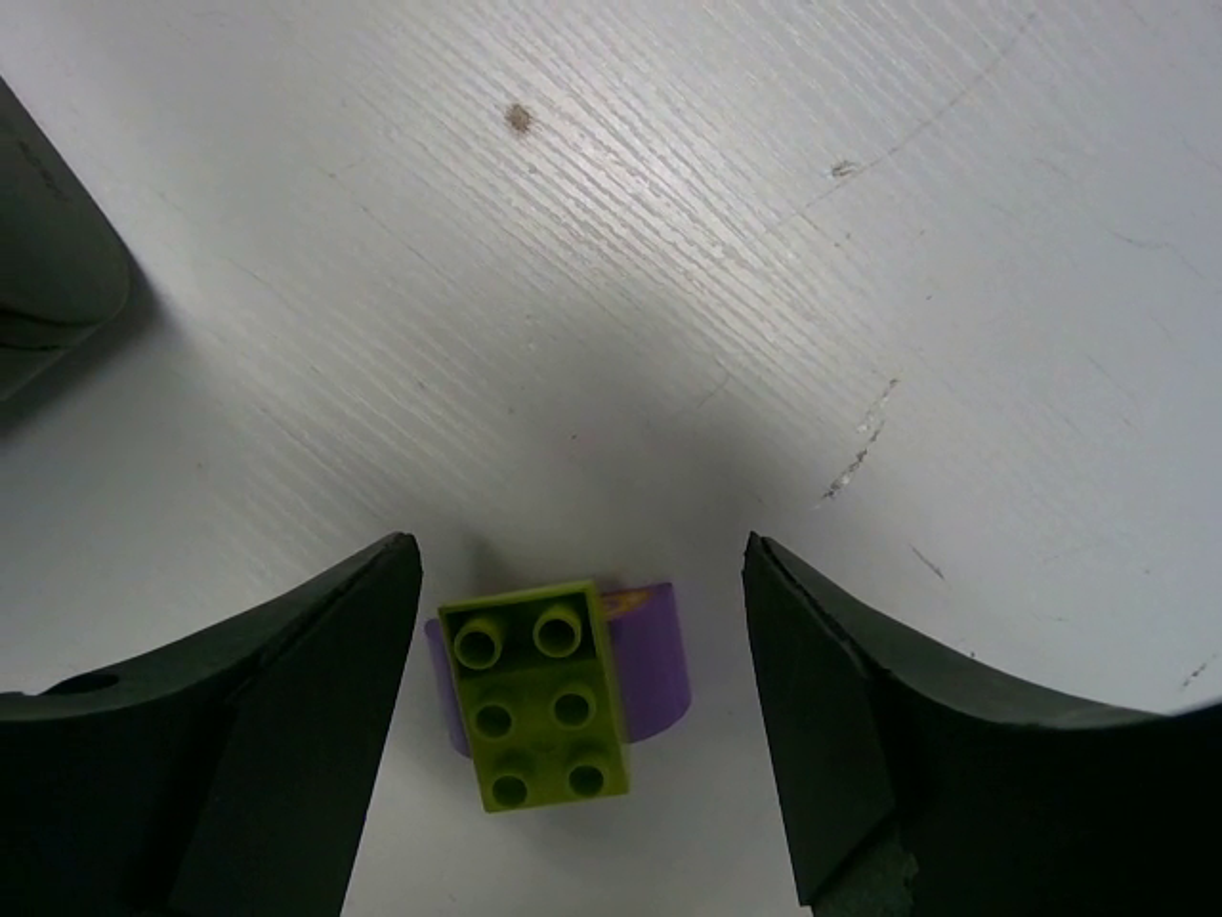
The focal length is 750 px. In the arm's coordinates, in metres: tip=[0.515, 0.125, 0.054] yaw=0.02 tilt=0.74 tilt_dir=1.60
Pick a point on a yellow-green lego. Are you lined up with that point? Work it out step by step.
Yellow-green lego: pixel (531, 667)
Spot straight below the gripper: (587, 515)
Error right in the image: about -0.008 m
Error up in the image: about -0.022 m
Image right, in the arm's axes = (cos(yaw), sin(yaw)) = (cos(0.02), sin(0.02)) = (1.000, 0.020)
Image up, in the arm's axes = (-sin(yaw), cos(yaw)) = (-0.020, 1.000)
Move = error right * image right + error up * image up = -0.008 * (1.000, 0.020) + (-0.022) * (-0.020, 1.000) = (-0.008, -0.022) m
Target = tip + move = (0.515, 0.125) + (-0.008, -0.022) = (0.507, 0.103) m
Distance to move = sqrt((-0.008)^2 + (-0.022)^2) = 0.023 m
Lined up (within 0.02 m)? 0.023 >= 0.02, so no
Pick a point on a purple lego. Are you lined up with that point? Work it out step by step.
Purple lego: pixel (642, 616)
Spot straight below the gripper: (587, 515)
Error right in the image: about 0.014 m
Error up in the image: about -0.020 m
Image right, in the arm's axes = (cos(yaw), sin(yaw)) = (cos(0.02), sin(0.02)) = (1.000, 0.020)
Image up, in the arm's axes = (-sin(yaw), cos(yaw)) = (-0.020, 1.000)
Move = error right * image right + error up * image up = 0.014 * (1.000, 0.020) + (-0.020) * (-0.020, 1.000) = (0.014, -0.020) m
Target = tip + move = (0.515, 0.125) + (0.014, -0.020) = (0.529, 0.105) m
Distance to move = sqrt(0.014^2 + (-0.020)^2) = 0.024 m
Lined up (within 0.02 m)? 0.024 >= 0.02, so no
